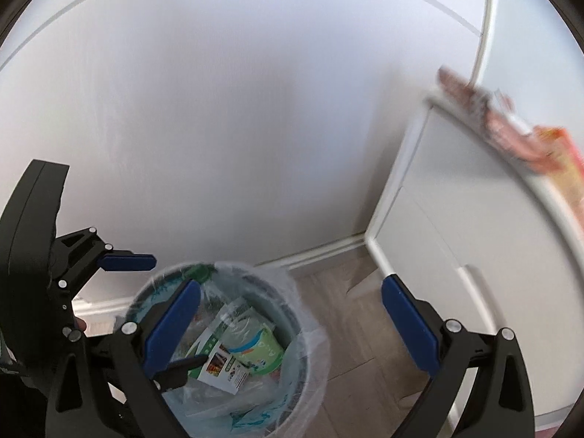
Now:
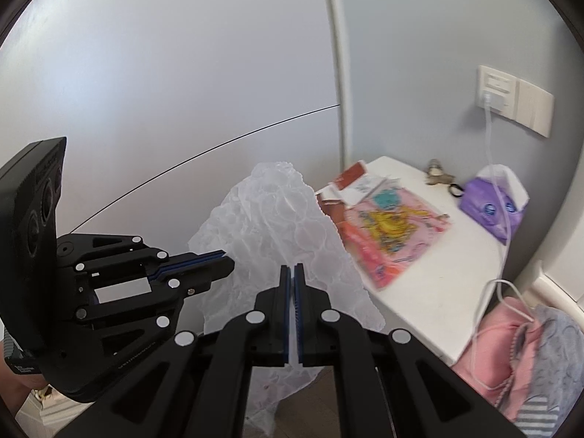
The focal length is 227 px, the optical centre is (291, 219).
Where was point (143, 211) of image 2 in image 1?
[173, 33]
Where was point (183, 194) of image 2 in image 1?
[252, 28]
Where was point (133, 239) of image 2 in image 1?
on the gripper
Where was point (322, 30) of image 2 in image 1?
out of view
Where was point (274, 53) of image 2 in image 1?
out of view
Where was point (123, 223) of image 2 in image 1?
[133, 46]
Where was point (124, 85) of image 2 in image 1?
out of view
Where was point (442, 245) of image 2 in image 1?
out of view
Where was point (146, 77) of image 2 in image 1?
out of view
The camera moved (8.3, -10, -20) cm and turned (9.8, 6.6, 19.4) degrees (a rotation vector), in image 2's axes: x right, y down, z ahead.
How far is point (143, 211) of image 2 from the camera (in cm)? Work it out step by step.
In image 1: (173, 33)
Lens distortion: too large to triangulate
Depth by eye ≈ 36.1 cm
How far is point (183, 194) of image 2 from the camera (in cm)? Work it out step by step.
In image 1: (252, 28)
Lens distortion: too large to triangulate
Depth by eye ≈ 40.0 cm
